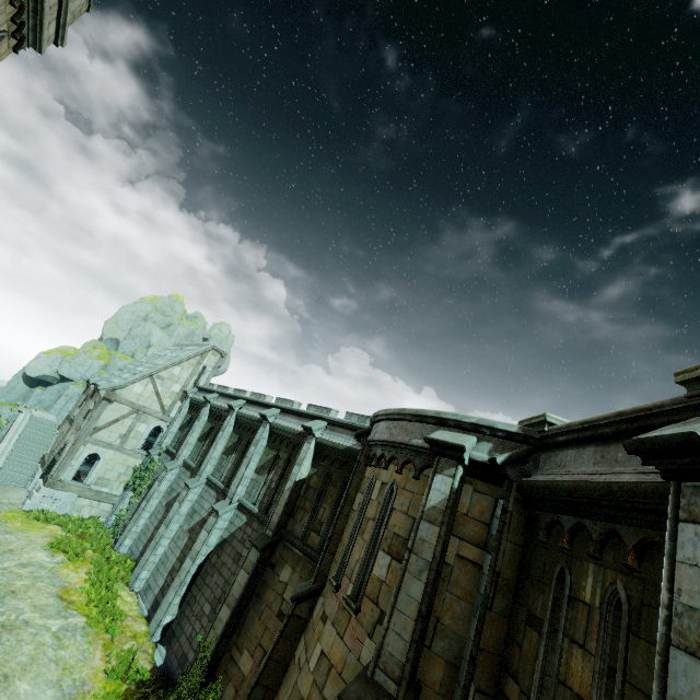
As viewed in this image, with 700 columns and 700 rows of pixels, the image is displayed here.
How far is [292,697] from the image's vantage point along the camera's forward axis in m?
7.24

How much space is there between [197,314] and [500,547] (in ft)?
182

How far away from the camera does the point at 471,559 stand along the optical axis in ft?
20.0

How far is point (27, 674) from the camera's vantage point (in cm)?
991

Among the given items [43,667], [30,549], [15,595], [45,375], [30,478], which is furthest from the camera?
[45,375]

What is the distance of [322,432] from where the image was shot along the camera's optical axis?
47.1ft

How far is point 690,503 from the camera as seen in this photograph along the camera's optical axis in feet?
9.66

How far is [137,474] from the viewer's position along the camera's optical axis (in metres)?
22.5

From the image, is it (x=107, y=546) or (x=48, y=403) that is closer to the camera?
(x=107, y=546)

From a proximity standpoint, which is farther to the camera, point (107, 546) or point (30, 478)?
point (30, 478)

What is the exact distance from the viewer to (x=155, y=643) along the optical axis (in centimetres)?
1340

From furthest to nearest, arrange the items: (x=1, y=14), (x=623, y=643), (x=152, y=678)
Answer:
1. (x=152, y=678)
2. (x=1, y=14)
3. (x=623, y=643)

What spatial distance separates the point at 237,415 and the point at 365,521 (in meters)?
12.9

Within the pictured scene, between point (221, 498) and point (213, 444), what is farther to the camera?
point (213, 444)

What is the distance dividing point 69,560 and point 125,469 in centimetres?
739

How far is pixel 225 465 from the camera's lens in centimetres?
1806

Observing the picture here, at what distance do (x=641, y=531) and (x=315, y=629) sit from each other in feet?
23.5

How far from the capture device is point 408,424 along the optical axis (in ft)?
26.9

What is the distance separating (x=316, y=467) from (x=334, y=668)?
23.9 ft

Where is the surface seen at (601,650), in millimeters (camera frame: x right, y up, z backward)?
(2659, -3180, -3707)

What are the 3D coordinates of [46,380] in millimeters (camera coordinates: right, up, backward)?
(-28455, -2820, -32812)

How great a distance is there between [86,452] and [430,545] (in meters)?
23.4

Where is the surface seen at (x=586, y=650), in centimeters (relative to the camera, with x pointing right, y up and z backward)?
(265, -336, -391)
